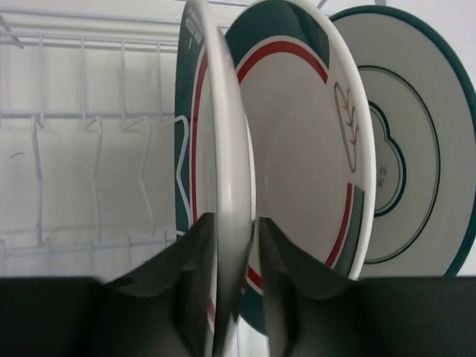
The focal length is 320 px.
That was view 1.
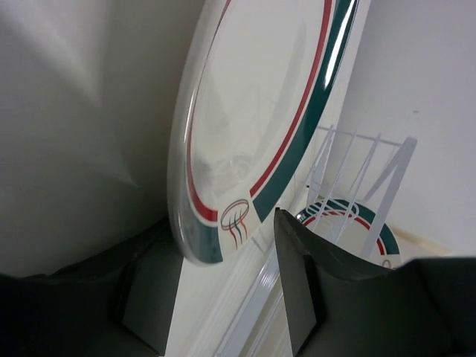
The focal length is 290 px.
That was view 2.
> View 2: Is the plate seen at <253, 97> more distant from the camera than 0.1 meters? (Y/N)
Y
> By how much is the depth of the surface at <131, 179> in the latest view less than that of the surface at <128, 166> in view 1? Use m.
0.189 meters
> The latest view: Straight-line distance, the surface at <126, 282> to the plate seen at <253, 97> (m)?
0.116 meters
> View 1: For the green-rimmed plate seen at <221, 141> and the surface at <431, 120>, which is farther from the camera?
the surface at <431, 120>
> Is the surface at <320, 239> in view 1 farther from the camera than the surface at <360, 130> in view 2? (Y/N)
N
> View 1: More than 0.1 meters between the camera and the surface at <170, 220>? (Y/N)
Y
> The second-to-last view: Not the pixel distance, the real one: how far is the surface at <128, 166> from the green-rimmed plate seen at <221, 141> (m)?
0.199 meters
